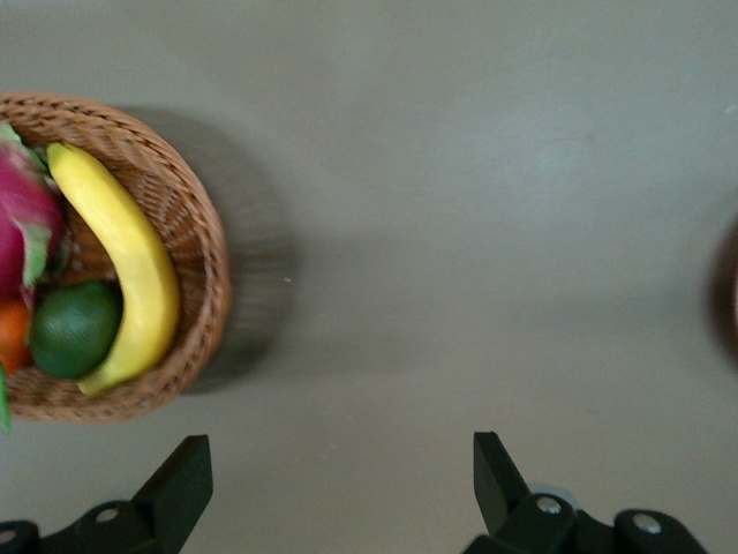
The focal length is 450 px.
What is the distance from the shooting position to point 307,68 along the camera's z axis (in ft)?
1.17

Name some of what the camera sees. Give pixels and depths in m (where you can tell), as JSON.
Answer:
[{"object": "basket", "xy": [203, 259]}, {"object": "banana", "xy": [126, 266], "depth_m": 0.331}]

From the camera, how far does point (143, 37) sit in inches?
14.17

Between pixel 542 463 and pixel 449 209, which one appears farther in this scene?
pixel 542 463

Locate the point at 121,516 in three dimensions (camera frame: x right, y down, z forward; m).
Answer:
(-0.058, 0.055, 0.102)

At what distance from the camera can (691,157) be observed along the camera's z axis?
1.138 feet

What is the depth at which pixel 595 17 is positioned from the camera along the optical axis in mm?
336

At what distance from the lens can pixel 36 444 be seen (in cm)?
42.9

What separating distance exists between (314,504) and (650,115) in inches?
17.33

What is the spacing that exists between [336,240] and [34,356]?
0.24 meters

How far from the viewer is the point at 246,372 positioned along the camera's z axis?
1.315 ft

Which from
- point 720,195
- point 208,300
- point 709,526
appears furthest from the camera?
point 709,526

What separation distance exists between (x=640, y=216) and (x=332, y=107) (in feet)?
0.86

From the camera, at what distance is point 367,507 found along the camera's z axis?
413 millimetres

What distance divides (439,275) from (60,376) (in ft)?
1.01

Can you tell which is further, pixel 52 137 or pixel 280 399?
pixel 280 399

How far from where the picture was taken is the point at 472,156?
35.8cm

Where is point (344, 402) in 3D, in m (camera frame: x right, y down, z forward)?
(-0.025, 0.110, 0.399)
